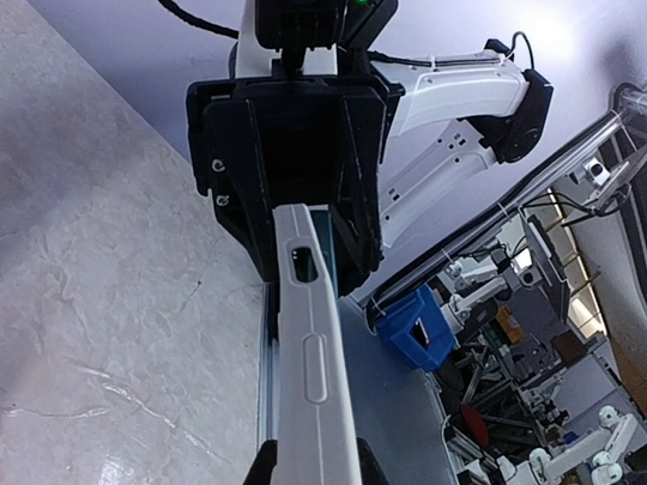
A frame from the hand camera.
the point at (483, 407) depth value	346.6 cm
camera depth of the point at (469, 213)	80.4 cm
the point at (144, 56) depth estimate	59.8 cm
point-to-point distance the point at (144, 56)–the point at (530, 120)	57.7 cm
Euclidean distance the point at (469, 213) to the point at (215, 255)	51.9 cm
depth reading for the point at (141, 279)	36.2 cm
